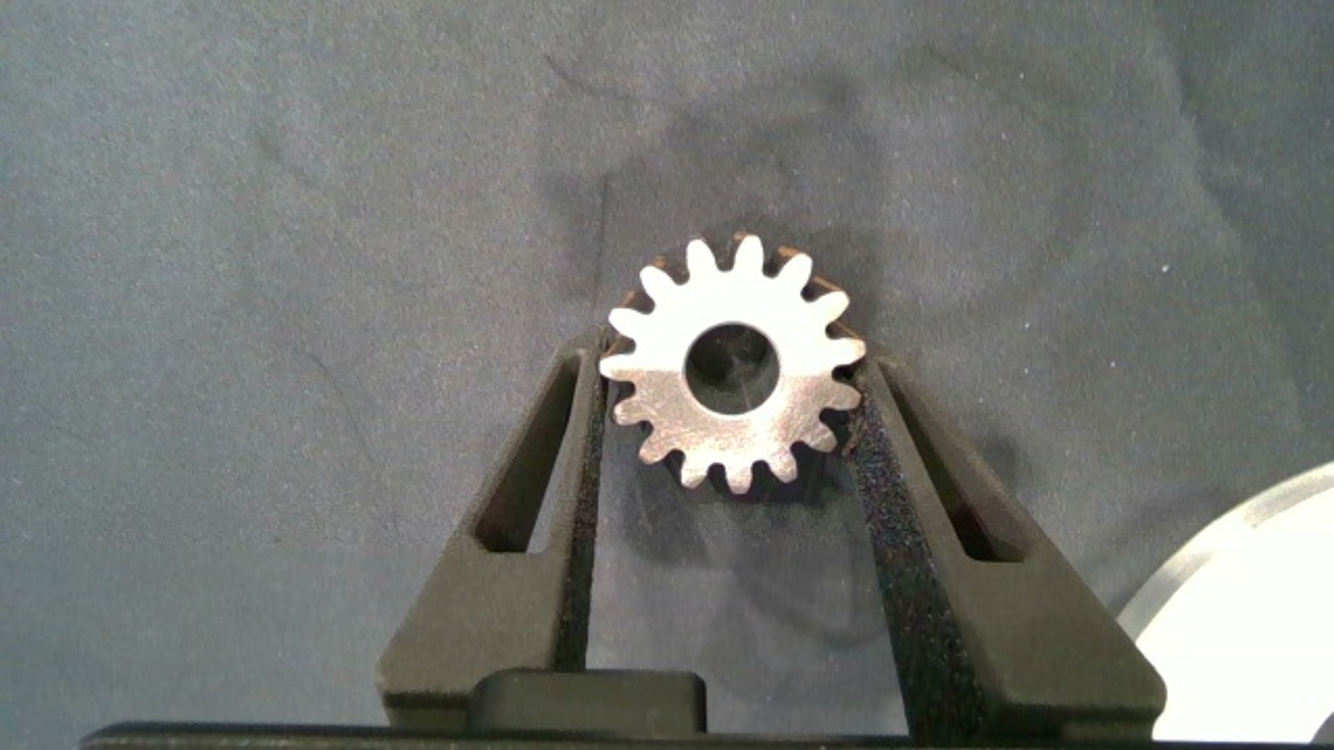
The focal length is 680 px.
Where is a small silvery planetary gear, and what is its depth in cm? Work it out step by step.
Location: (734, 313)
Edges: (698, 239), (762, 461)
Span in the image = √((762 − 698)² + (461 − 239)²) = 231 px
Physical span ≈ 4.0 cm
Distance from the camera = focal length × physical span / span in the image = 680 × 4.0 / 231 = 11.8 cm
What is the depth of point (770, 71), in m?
0.120
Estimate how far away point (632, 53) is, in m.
0.121
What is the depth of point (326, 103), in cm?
12.5
